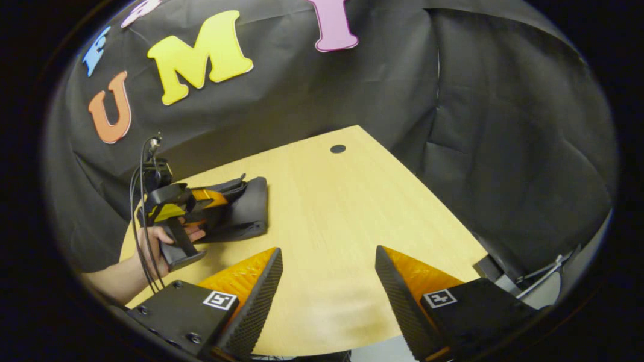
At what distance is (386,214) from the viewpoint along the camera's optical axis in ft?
1.37

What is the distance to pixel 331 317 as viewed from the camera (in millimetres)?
263

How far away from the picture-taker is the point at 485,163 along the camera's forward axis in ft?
2.15

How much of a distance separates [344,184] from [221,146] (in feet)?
1.74

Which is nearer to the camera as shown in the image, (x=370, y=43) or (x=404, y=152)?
(x=370, y=43)

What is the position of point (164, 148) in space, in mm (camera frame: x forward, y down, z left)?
(605, -143, 666)

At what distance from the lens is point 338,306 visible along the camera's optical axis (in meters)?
0.28

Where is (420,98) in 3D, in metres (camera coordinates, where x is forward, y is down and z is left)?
(0.726, -0.424, -0.449)

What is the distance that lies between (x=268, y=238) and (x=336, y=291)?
218mm

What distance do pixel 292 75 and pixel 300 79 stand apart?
35 mm

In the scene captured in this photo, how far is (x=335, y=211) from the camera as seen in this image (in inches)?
18.38

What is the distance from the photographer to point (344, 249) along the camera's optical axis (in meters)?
0.38

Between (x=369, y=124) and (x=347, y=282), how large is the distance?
2.401ft

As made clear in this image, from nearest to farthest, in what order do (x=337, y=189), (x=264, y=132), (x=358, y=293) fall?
(x=358, y=293), (x=337, y=189), (x=264, y=132)

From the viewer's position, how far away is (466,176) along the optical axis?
796mm

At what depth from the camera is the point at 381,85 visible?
0.68 meters

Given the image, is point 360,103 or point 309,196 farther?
point 360,103

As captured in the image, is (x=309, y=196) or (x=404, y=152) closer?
(x=309, y=196)

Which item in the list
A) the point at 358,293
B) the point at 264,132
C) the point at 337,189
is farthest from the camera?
the point at 264,132

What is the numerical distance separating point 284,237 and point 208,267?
0.766 ft

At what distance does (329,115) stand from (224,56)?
0.49 meters

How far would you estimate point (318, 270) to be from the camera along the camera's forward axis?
35.2 cm

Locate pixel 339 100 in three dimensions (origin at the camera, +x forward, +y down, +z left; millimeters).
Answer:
(705, -360, -67)
